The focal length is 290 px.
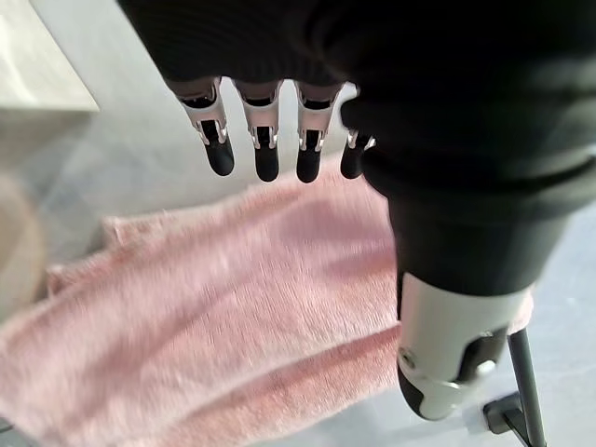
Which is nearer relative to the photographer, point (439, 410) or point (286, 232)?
point (439, 410)

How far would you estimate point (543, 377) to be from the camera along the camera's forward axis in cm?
34.9

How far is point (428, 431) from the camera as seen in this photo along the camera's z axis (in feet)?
1.20

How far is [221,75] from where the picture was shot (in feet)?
0.26

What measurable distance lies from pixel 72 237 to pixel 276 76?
0.24m

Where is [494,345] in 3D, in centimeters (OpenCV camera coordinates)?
(4.6, 2.6, 7.1)

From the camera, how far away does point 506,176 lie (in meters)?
0.05

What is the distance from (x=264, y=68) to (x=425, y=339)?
0.262ft

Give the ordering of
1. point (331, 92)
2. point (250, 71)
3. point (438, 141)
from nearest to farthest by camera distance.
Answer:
point (438, 141)
point (250, 71)
point (331, 92)

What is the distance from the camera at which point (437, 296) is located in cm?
6.8

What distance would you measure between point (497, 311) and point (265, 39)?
76 millimetres

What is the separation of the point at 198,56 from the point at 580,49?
0.237ft

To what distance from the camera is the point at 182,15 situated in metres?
0.06

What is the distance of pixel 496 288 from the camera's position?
0.06 meters

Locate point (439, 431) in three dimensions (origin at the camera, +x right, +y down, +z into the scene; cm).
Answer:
(16.8, 24.1, 36.8)

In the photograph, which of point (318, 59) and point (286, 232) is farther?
point (286, 232)

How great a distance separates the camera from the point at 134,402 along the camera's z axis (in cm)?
20.5

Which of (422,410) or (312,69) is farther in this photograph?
(422,410)

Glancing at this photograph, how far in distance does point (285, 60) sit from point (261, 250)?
16.2cm

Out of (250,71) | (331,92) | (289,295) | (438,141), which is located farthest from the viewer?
(289,295)

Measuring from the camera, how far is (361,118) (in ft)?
0.20

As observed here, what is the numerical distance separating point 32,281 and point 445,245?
31.3cm

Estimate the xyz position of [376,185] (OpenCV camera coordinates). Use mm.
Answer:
(16, -12, 65)
